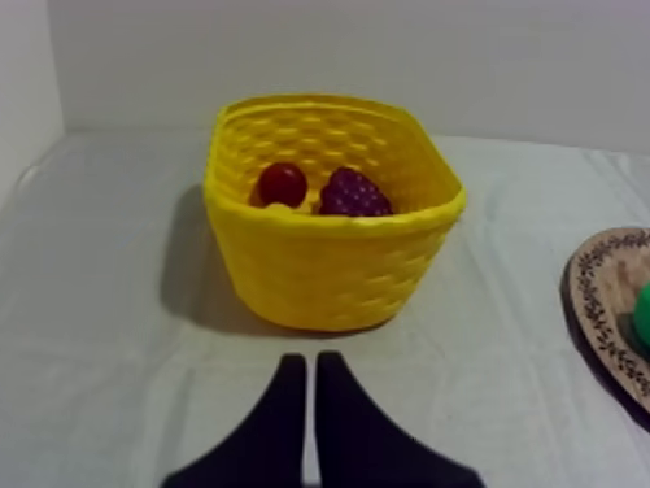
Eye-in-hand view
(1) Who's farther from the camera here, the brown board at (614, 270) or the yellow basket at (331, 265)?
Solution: I think the brown board.
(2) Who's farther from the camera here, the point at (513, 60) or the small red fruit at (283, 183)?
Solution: I think the point at (513, 60).
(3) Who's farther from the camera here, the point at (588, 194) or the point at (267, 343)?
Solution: I think the point at (588, 194).
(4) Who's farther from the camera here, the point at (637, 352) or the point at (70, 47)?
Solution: I think the point at (70, 47).
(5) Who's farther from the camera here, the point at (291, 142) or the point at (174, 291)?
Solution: I think the point at (291, 142).
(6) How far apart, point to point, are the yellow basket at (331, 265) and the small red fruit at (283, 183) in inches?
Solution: Roughly 6.9 inches.
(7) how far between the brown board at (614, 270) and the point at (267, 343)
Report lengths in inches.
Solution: Best guess: 13.4 inches.
